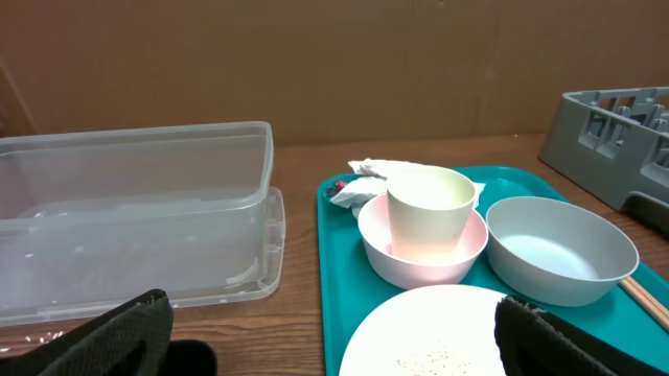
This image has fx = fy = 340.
Is the gripper's left side, from the camera's view, the side facing the white cup? Answer: No
Assuming grippers parked at each side edge of the image and the closer one picks things up, will the right gripper pick up the bowl seen at 562,255? Answer: Yes
